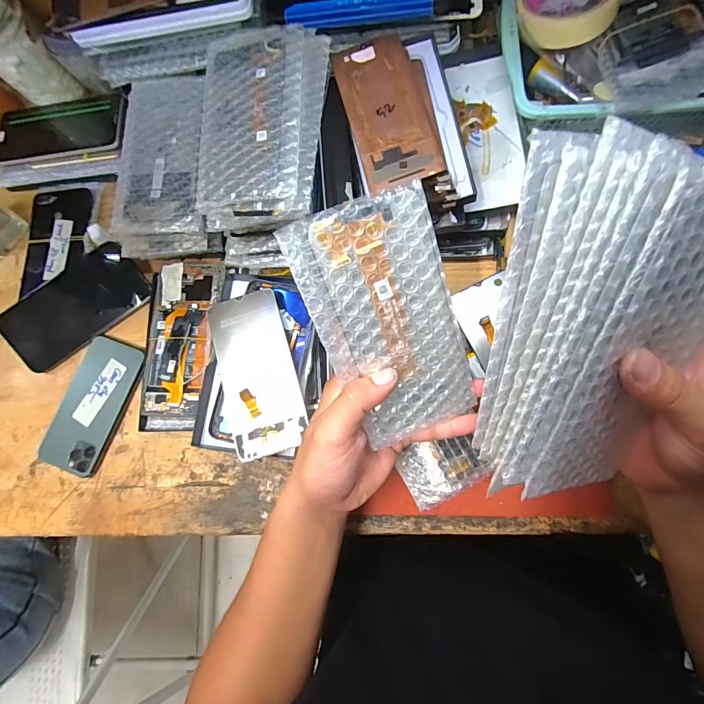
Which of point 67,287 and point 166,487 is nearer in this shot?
point 166,487

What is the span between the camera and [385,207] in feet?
0.727

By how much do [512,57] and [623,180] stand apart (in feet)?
0.946

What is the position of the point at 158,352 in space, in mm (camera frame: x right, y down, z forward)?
(-199, 0, 403)

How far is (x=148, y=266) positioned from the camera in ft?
1.456

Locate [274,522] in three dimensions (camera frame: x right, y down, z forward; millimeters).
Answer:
(-57, 127, 291)

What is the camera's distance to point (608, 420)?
20.6cm

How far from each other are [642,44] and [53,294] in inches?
24.99

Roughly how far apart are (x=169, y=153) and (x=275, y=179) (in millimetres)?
154

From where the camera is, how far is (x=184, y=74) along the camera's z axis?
0.392 meters

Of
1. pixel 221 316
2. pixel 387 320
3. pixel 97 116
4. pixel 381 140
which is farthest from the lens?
pixel 97 116

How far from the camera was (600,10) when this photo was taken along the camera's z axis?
34.3 centimetres

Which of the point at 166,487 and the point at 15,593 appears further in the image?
the point at 15,593

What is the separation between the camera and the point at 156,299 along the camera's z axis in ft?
1.371

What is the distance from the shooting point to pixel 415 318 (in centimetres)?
25.1

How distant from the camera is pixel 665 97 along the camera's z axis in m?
0.311

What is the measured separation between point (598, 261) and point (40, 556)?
829mm

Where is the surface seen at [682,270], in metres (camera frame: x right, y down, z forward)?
(0.150, -0.037, 0.166)

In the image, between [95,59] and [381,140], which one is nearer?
[381,140]

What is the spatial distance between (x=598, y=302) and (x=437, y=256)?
9.6 cm

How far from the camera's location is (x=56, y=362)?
444mm

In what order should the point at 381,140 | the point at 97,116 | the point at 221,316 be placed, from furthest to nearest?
the point at 97,116
the point at 221,316
the point at 381,140

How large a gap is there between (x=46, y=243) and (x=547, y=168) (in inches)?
20.74
